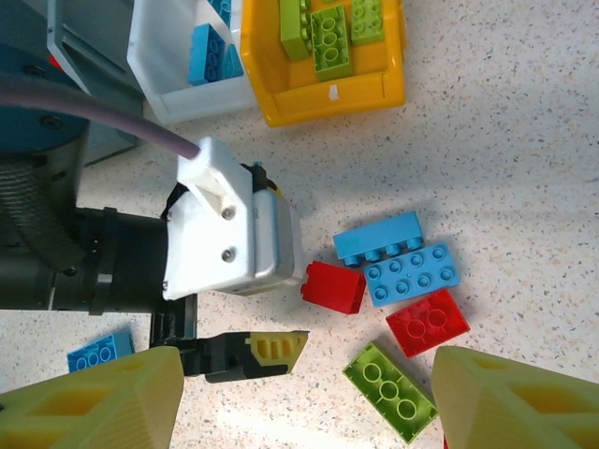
Which is the farther of the lime green lego located at (394, 395) and the yellow bin located at (292, 97) from the gripper's fingertips?
yellow bin
The white bin located at (163, 23) or the blue brick located at (421, 271): which is farther from the fingertips of the gripper?
white bin
